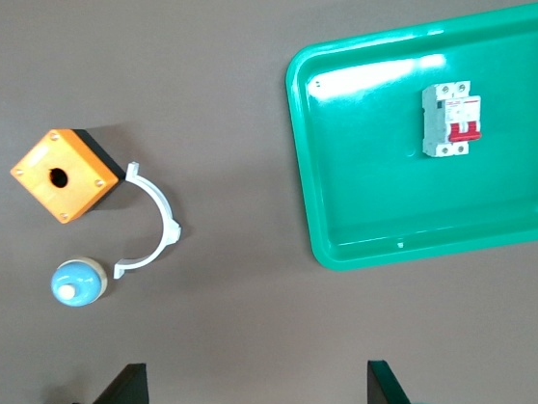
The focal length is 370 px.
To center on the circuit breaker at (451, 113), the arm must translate right.
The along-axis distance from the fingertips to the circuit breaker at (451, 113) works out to 23.5 centimetres.
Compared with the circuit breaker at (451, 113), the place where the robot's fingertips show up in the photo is lower.
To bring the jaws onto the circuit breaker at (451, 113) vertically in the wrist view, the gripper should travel 15.6 centimetres up.
